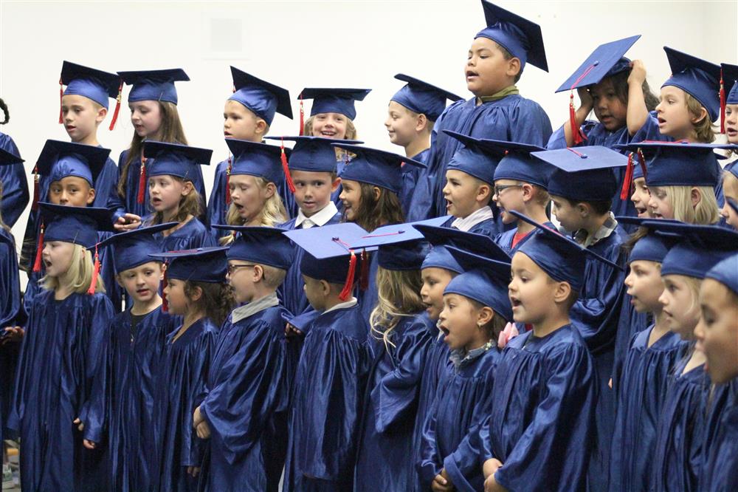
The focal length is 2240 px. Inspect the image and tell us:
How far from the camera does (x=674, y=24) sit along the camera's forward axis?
16.3 meters

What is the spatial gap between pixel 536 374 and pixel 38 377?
14.9 feet

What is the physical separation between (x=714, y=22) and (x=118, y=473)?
277 inches

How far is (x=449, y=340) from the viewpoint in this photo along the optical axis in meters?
7.90

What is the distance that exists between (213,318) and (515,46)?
188 cm

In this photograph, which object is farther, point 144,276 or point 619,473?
point 144,276

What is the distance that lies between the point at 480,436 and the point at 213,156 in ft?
32.2

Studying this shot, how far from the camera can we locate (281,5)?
17095mm

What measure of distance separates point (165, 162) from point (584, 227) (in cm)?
371

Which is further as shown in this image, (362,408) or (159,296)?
(159,296)

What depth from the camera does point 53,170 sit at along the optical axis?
12303mm

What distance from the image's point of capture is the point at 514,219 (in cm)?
889

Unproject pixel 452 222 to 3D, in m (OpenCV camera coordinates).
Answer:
(0.35, -0.10, 9.43)

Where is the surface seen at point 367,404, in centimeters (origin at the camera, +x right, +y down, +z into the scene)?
(0, 63, 899)

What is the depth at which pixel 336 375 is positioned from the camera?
9016 mm

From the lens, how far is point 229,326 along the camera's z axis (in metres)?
9.85

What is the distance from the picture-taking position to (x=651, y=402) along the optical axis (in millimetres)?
6907

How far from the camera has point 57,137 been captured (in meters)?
17.0

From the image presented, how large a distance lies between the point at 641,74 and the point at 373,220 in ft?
4.70

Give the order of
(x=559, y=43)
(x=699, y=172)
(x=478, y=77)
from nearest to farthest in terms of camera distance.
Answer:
(x=699, y=172)
(x=478, y=77)
(x=559, y=43)

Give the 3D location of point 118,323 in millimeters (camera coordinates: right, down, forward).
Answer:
(-1226, 377, 10973)

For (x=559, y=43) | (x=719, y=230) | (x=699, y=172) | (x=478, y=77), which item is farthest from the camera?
(x=559, y=43)

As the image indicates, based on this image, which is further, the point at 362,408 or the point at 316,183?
the point at 316,183
